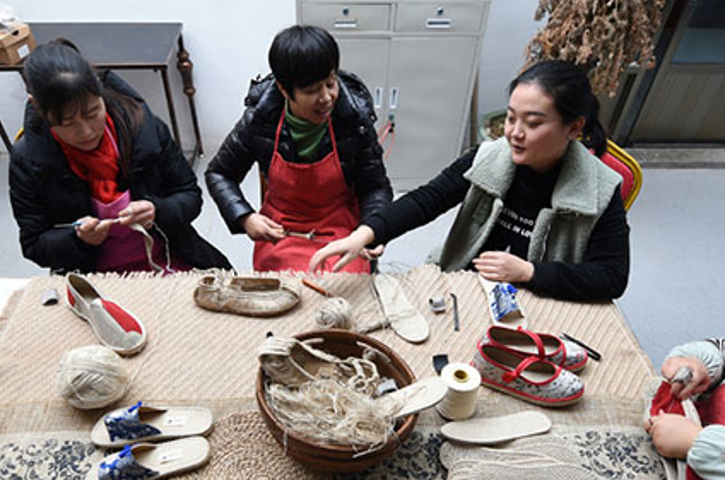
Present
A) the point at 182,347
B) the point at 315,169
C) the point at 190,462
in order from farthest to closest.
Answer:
the point at 315,169, the point at 182,347, the point at 190,462

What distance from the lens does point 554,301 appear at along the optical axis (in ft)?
5.00

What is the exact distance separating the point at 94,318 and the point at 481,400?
0.93 m

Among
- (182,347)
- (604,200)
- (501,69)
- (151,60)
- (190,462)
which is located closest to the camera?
(190,462)

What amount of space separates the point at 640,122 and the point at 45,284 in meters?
3.93

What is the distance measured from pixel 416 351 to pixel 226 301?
503 mm

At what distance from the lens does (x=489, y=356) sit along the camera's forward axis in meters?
1.29

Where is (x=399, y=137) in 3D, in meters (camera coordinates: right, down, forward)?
(0.21, -0.60, 3.58)

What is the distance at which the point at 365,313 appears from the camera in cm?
145

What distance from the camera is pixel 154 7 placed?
339 centimetres

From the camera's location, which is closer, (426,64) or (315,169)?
(315,169)

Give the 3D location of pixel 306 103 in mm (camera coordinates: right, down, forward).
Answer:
(-177, -404, 1780)

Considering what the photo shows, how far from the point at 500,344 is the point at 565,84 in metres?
0.66

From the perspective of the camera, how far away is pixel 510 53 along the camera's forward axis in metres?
3.77

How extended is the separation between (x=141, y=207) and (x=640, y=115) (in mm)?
3548

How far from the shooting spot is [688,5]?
143 inches

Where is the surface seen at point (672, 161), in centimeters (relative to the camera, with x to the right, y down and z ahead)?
(212, -50, 409)

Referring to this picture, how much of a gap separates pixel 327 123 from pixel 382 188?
12.5 inches

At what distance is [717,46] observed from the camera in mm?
3929

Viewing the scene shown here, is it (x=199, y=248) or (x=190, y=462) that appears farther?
(x=199, y=248)

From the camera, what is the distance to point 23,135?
1.74 meters

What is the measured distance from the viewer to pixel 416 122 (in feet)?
11.5

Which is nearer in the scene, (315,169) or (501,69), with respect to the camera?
(315,169)
